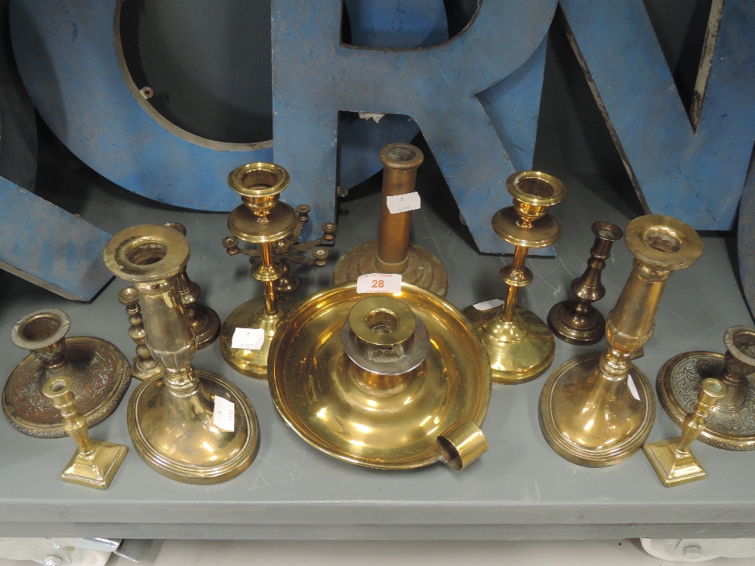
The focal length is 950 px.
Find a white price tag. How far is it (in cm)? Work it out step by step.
Position in the image: (379, 283)
Opposite edges: (356, 284), (400, 282)
Size in pixels = √((400 − 356)² + (284 − 282)²) = 44 px
Physical size ≈ 3.7 cm
Depth = focal length × physical size / size in pixels = 950 × 3.7 / 44 = 79.9 cm
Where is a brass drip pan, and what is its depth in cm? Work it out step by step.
Position in the image: (386, 395)
Opposite edges: (271, 346), (487, 408)
Size in pixels = √((487 − 271)² + (408 − 346)²) = 225 px
Physical size ≈ 18.0 cm
Depth = focal length × physical size / size in pixels = 950 × 18.0 / 225 = 76.0 cm
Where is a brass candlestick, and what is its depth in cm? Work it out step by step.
Position in the image: (183, 388)
Opposite edges: (136, 227), (211, 483)
Size in pixels = √((211 − 136)² + (483 − 227)²) = 267 px
Physical size ≈ 20.5 cm
Depth = focal length × physical size / size in pixels = 950 × 20.5 / 267 = 72.9 cm
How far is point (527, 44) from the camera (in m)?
0.794
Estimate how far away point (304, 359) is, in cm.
78.7
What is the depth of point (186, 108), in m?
0.970
